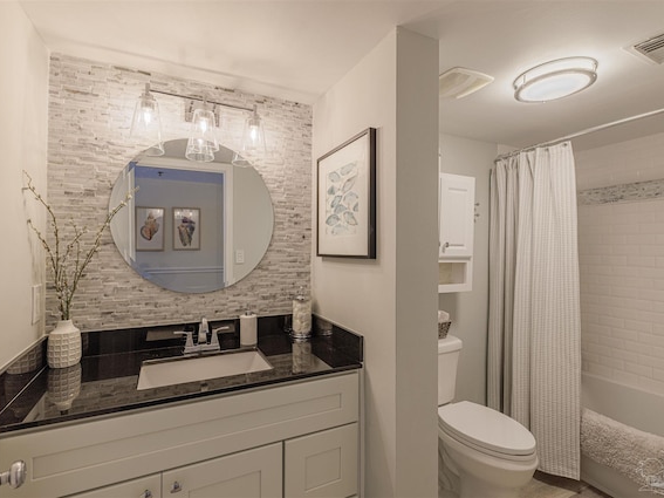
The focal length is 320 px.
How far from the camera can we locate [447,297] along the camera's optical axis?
2.34 m

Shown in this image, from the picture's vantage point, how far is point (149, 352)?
150cm

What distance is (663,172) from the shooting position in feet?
7.57

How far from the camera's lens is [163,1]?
1.10 m

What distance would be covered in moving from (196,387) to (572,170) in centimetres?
240

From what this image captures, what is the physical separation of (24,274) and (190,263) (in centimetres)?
62

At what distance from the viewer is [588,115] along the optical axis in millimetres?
2067

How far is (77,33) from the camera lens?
1.25m

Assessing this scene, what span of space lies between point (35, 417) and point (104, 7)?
1350mm

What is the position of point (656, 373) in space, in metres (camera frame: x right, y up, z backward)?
(2.29, -0.88, -2.32)

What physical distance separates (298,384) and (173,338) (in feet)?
2.37

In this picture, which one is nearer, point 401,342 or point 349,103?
point 401,342

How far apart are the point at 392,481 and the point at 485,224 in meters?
1.92

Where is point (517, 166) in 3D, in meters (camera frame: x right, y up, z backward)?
(1.32, 0.58, -2.33)

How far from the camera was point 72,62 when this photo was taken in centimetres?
140

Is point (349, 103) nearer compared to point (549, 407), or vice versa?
point (349, 103)

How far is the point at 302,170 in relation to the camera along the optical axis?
6.23 ft

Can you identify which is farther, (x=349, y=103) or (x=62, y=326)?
(x=349, y=103)

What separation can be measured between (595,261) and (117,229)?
334 centimetres

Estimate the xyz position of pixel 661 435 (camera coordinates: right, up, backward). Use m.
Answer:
(2.22, -1.26, -2.22)

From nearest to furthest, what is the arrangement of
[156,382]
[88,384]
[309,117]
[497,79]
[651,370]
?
1. [88,384]
2. [156,382]
3. [497,79]
4. [309,117]
5. [651,370]

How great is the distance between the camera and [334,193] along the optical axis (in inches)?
64.1

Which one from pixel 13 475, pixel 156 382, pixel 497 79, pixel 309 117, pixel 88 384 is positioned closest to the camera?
pixel 13 475
